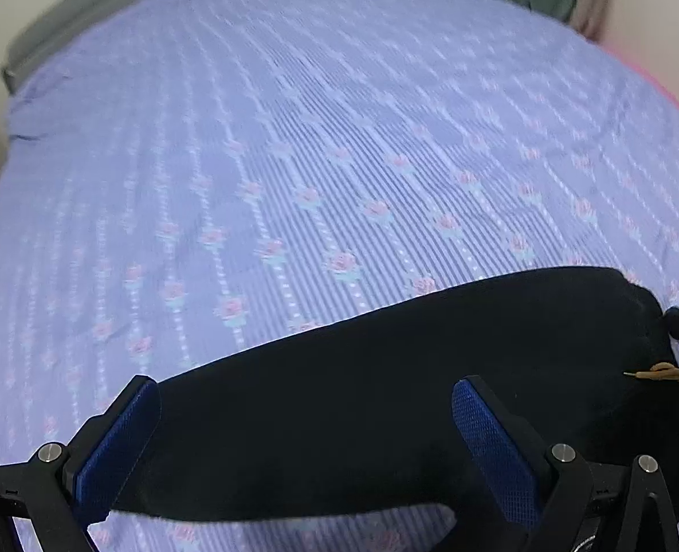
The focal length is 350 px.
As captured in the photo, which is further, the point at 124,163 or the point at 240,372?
the point at 124,163

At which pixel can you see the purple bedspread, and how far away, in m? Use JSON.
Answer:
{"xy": [310, 147], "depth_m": 0.354}

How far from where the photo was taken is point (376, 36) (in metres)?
0.502

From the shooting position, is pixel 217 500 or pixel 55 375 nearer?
pixel 217 500

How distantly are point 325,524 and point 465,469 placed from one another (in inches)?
3.70

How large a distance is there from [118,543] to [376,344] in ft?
0.887

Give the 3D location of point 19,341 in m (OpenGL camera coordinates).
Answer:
(-0.389, -0.081, -0.293)

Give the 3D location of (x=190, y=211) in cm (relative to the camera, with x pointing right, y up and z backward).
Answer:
(-15.1, 6.6, -33.3)

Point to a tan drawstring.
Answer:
(666, 376)

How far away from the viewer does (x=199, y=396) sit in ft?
0.714

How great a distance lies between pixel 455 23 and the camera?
517 mm

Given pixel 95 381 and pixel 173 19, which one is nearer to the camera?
pixel 95 381

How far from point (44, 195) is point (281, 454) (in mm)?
599

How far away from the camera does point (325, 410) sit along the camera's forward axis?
0.205m

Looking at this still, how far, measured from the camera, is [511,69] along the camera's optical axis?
0.407 m

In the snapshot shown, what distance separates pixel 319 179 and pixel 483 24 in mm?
530

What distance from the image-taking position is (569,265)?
0.816ft

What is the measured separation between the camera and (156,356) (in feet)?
0.847

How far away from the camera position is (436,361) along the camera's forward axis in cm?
21.1
